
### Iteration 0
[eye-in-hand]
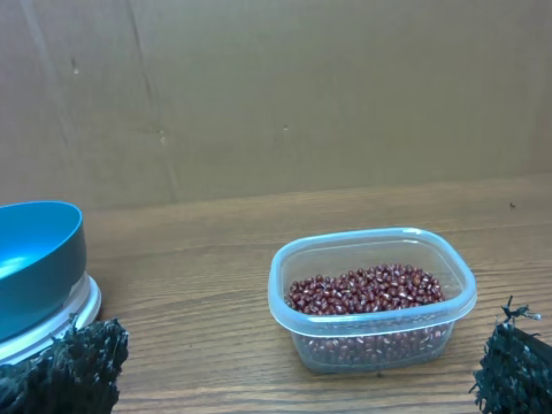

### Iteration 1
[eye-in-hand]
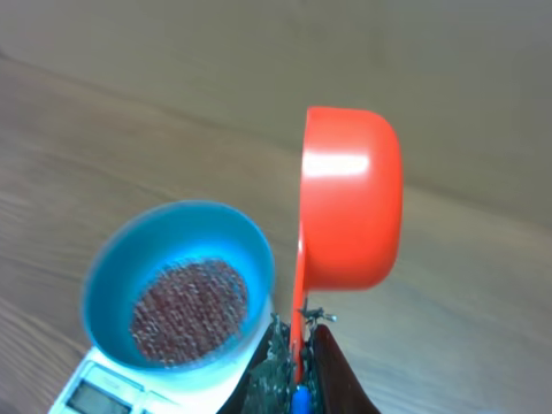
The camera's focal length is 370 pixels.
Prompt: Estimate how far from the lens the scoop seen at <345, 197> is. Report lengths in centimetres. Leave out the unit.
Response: 9.5

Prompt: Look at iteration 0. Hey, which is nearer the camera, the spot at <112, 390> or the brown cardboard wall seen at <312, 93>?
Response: spot at <112, 390>

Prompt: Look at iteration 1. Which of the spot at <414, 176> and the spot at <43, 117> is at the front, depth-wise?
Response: spot at <414, 176>

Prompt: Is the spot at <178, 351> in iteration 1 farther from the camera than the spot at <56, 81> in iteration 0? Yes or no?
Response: No

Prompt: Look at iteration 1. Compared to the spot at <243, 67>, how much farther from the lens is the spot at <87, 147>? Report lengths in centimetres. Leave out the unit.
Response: 11.3

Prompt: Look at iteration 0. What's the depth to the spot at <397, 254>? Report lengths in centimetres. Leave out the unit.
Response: 34.8

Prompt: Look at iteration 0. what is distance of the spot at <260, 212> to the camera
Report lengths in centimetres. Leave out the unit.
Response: 57.8

